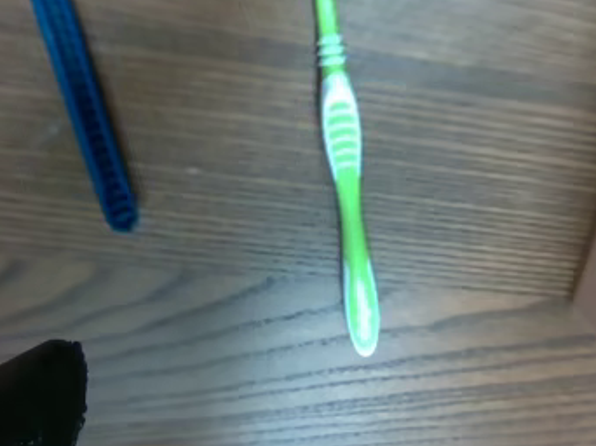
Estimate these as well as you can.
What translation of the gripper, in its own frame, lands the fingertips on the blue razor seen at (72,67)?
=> left by 91 mm, up by 23 mm and forward by 110 mm
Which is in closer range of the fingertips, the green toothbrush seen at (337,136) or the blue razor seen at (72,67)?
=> green toothbrush
